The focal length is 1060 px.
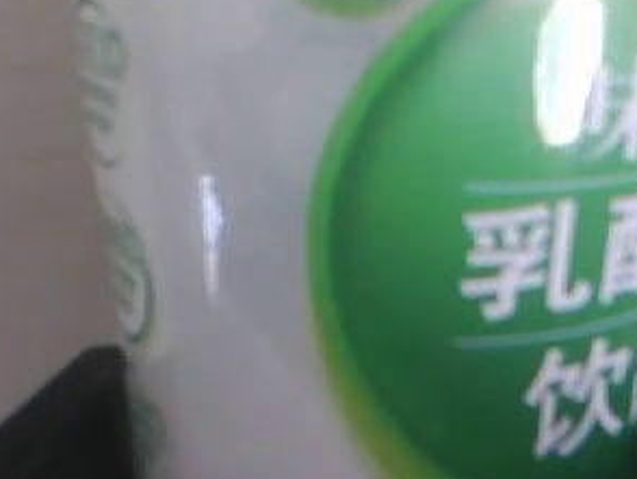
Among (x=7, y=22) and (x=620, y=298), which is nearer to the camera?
(x=620, y=298)

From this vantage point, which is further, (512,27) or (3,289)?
(3,289)

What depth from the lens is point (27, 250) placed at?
0.15m

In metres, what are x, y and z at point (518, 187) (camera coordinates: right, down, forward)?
(0.015, -0.004, 0.081)

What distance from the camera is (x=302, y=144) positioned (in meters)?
0.08

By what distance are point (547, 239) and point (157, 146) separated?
0.03 meters

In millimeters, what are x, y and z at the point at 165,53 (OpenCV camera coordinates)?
(-12, -15, 84)

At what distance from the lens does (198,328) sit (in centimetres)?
9.2

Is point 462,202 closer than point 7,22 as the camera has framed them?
Yes

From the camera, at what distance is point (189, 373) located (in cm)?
9.4

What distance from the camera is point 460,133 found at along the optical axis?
0.08 meters

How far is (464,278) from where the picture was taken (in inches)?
3.31

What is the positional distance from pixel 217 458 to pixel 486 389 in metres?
0.02

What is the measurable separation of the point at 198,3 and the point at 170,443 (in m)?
0.04

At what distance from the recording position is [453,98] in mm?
79

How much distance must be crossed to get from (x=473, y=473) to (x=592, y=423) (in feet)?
0.04

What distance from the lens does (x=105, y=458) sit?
10.5 centimetres

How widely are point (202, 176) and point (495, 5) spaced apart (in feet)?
0.09

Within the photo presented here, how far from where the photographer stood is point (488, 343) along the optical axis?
0.09 metres

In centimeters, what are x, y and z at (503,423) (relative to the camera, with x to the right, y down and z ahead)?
(1.5, 1.5, 9.0)
